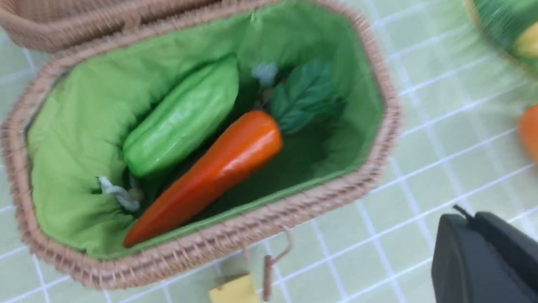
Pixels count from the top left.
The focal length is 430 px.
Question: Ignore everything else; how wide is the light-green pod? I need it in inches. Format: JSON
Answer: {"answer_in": 1.9}

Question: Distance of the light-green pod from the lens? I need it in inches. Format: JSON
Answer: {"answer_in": 13.8}

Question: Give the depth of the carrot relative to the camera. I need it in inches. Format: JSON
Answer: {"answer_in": 13.1}

